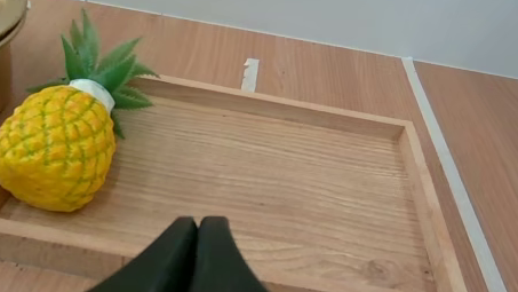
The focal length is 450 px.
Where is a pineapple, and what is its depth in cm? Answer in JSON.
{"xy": [54, 150], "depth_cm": 21.1}
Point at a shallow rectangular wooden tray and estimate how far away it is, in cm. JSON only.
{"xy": [323, 190], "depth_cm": 29.1}
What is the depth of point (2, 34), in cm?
26.3
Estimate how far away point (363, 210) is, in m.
0.28
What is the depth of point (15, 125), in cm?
21.7
